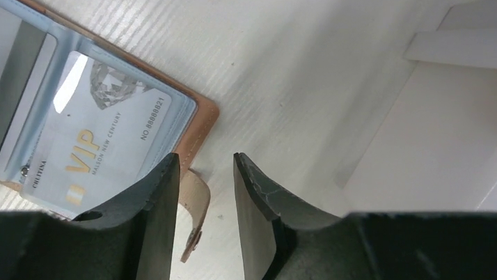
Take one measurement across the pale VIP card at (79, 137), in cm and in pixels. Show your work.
Real span ≈ 5.4 cm
Opposite edges: (45, 123), (143, 164)
Span in the image = sqrt((143 - 45)^2 + (164 - 123)^2) = 106 px
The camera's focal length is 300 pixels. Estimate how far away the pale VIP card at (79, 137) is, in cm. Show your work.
Distance from the camera = focal length * real span / span in the image = 300 * 5.4 / 106 = 15.3 cm
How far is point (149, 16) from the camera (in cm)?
15.1
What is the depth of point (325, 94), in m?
0.161
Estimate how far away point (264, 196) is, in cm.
9.0
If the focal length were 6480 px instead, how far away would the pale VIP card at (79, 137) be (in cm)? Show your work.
Distance from the camera = focal length * real span / span in the image = 6480 * 5.4 / 106 = 330.1 cm
